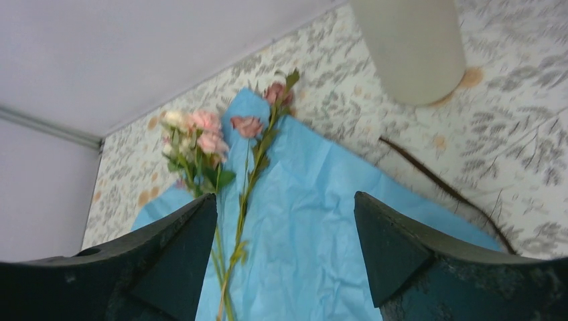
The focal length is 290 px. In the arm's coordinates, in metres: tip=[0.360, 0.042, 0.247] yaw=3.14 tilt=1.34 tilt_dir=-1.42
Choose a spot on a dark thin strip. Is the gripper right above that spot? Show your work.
Dark thin strip: pixel (422, 168)
Where the gripper would land: (397, 249)
Gap right in the picture ≈ 0.044 m
Gap up in the picture ≈ 0.089 m
Picture right, in the arm's axes = (cos(yaw), sin(yaw)) = (cos(3.14), sin(3.14)) = (-1.000, 0.002)
Picture up, in the arm's axes = (-sin(yaw), cos(yaw)) = (-0.002, -1.000)
Move = gap right × picture right + gap up × picture up = 0.044 × (-1.000, 0.002) + 0.089 × (-0.002, -1.000) = (-0.044, -0.089) m
Target = tip + move = (0.360, 0.042) + (-0.044, -0.089) = (0.316, -0.047) m
Distance to move = √((-0.044)² + (-0.089)²) = 0.099 m
Lined up (within 0.02 m)? 0.099 ≥ 0.02, so no
